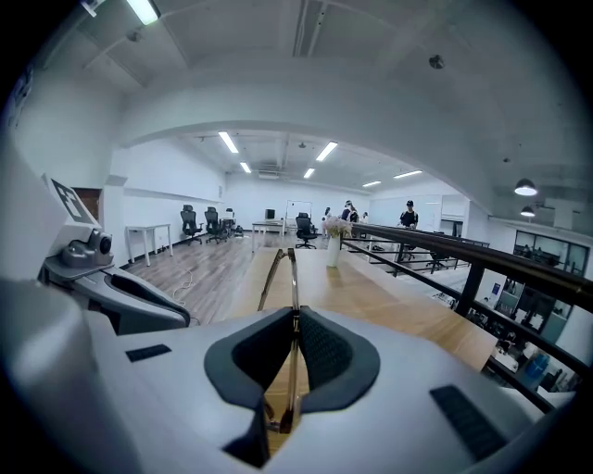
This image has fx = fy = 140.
Operator: How far off is point (290, 269) from whoever took this picture?
Robot: That's 2.3 feet.
Operator: I'd like to know the distance between point (227, 211) and point (290, 269).
Robot: I'd say 17.9 feet.
Operator: Which is the closer of the two, point (233, 280) or point (391, 160)?
Robot: Point (233, 280) sits closer.
Operator: Report the depth value at point (313, 150).
Robot: Its depth is about 13.1 feet.
